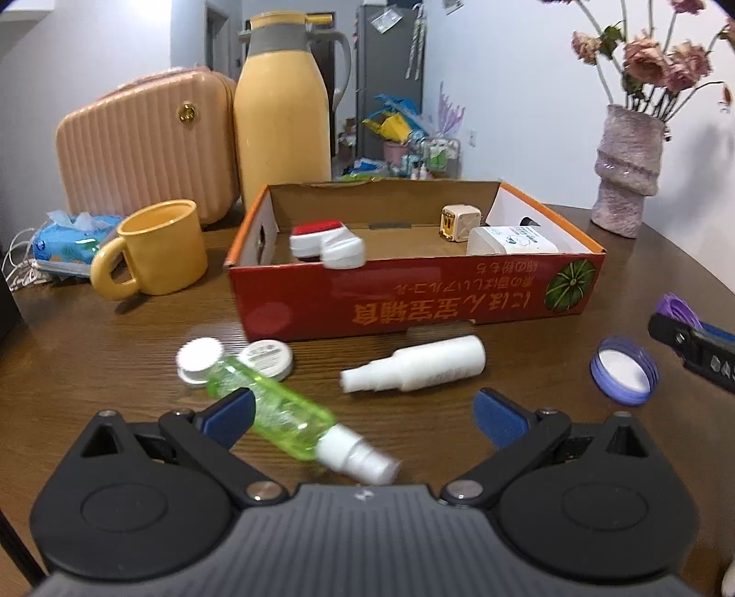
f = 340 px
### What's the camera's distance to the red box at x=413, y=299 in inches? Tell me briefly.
Somewhere near 10in.

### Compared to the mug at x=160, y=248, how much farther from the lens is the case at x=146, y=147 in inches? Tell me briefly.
Around 3in deeper.

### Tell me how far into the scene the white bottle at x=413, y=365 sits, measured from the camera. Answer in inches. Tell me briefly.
Its depth is about 9in.

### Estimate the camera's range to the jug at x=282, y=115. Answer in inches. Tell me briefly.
Depth: 16in.

